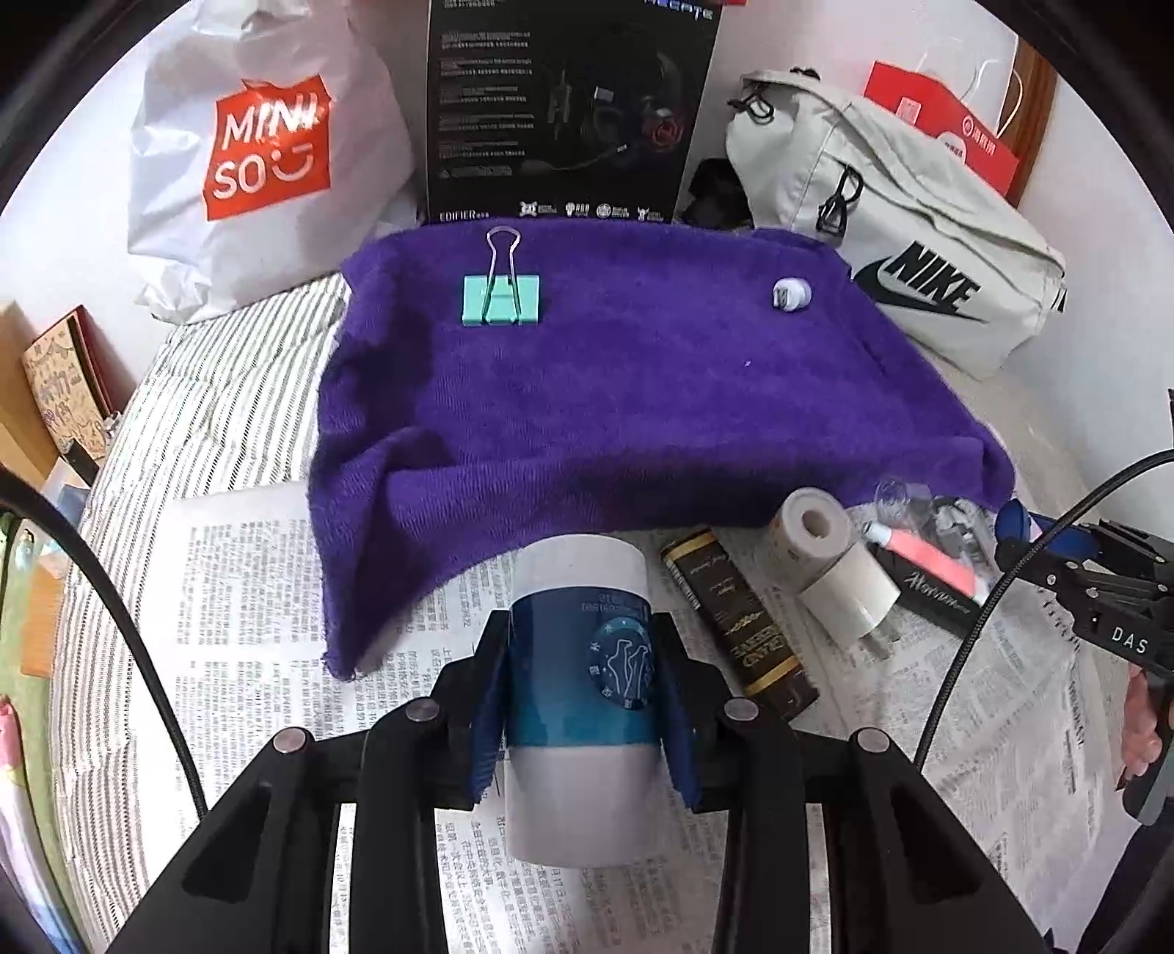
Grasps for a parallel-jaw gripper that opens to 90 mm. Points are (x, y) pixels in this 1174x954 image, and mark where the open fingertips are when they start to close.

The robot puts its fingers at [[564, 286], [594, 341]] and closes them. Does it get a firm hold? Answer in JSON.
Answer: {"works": false, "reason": "misses"}

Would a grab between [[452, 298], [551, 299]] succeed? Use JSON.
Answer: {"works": true}

